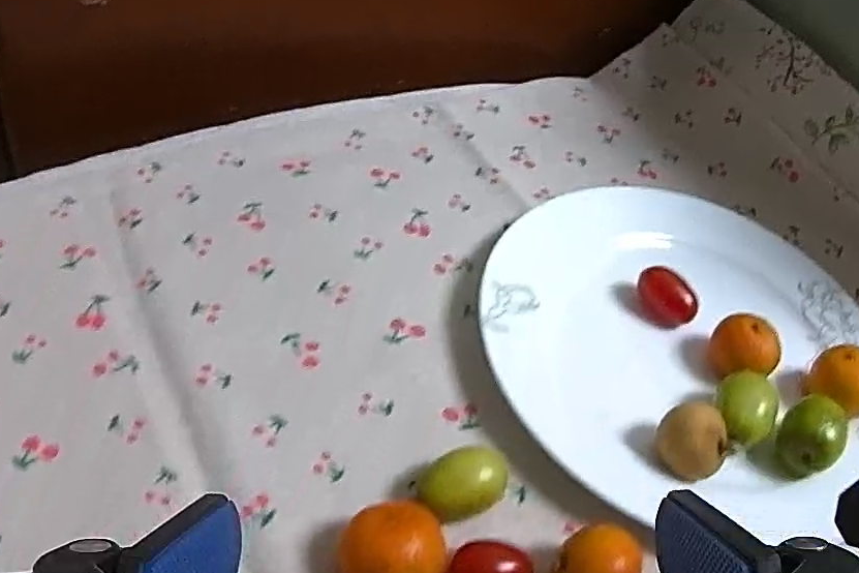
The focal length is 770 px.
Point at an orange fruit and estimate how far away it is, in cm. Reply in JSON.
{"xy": [394, 553], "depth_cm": 22.4}
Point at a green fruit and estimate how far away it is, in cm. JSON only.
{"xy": [462, 483], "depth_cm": 25.4}
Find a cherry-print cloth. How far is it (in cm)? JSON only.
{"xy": [26, 367], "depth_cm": 26.9}
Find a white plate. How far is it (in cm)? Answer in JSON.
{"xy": [583, 367], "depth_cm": 31.4}
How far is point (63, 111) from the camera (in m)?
0.385
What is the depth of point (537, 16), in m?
0.456
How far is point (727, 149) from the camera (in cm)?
44.0
